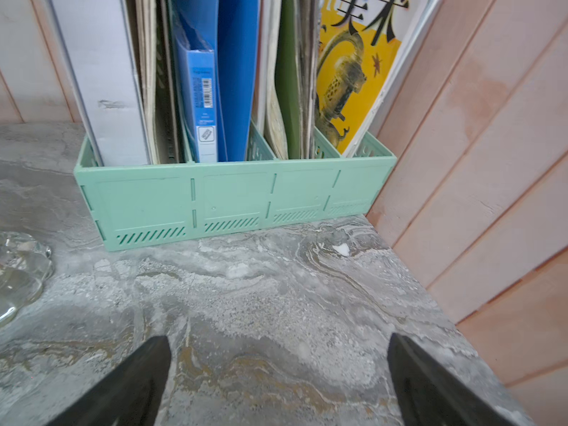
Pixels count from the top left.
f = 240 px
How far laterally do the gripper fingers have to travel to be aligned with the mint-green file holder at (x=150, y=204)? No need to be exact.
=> left: 120 millimetres
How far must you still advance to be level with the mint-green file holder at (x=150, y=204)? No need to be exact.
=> about 134 millimetres
